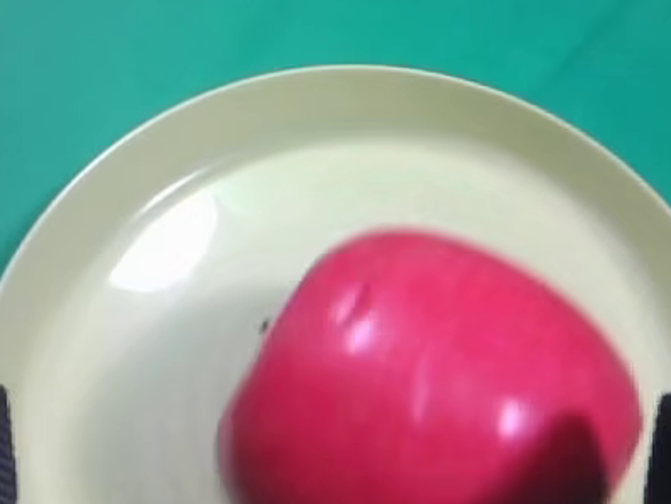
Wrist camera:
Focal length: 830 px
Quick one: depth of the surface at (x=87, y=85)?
25.9 cm.
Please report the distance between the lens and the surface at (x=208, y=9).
27.7 cm.
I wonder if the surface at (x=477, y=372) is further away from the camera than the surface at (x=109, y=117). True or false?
False.
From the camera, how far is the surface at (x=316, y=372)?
13.1 cm.
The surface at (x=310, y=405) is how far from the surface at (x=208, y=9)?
18.4 cm.
